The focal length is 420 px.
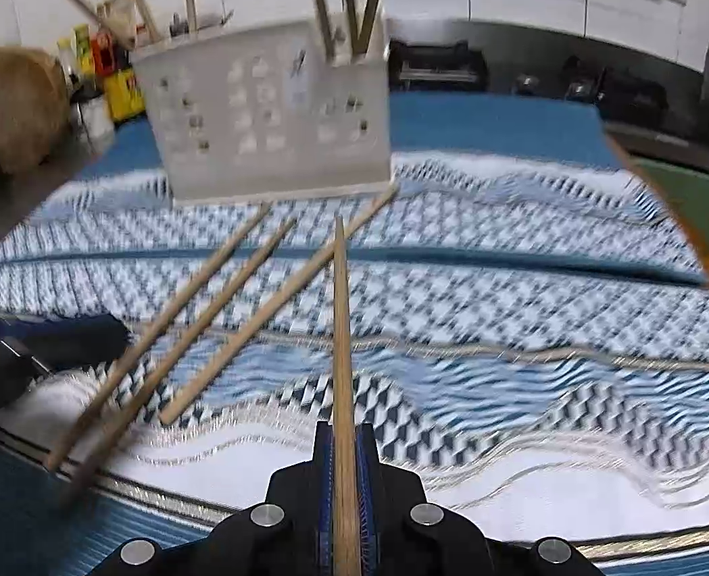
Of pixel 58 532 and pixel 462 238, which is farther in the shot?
pixel 462 238

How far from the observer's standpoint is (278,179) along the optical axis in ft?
1.041

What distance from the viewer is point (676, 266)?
231 mm

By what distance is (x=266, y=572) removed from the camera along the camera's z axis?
0.062 metres

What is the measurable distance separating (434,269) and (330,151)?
0.127 meters

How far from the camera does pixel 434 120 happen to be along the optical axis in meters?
0.434

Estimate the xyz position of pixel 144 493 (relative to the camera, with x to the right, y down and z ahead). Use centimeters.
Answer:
(-9.2, 8.8, 14.9)

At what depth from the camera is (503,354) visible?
0.637 feet

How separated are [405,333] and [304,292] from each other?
6.5 centimetres

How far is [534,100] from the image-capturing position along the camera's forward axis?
0.455m

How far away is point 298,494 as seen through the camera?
84 millimetres

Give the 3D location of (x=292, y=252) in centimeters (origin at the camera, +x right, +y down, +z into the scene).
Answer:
(-4.0, -2.3, 26.9)

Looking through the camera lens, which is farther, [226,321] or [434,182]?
[434,182]

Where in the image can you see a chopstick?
(342, 344)

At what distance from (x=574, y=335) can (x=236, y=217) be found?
24.8 cm

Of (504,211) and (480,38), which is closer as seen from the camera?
(504,211)

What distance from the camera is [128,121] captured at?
74.9 cm

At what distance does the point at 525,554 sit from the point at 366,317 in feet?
0.533
